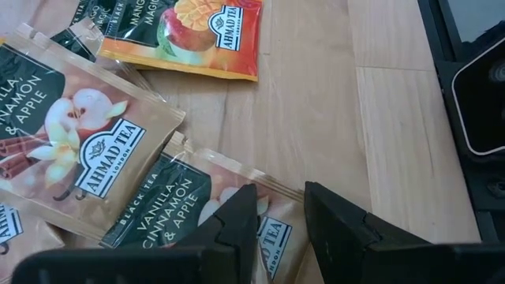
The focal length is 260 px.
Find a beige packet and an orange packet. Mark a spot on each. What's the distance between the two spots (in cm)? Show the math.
Beige packet: pixel (87, 150), depth ≈ 10.3 cm
Orange packet: pixel (189, 35), depth ≈ 13.2 cm
Difference across the image ≈ 6.8 cm
Depth difference = 13.2 − 10.3 = 2.9 cm
Total distance = √(difference across the image² + depth difference²) = √(6.8² + 2.9²) = 7.4 cm
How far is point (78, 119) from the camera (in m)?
0.106
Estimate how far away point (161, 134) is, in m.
0.112
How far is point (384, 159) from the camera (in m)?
0.116
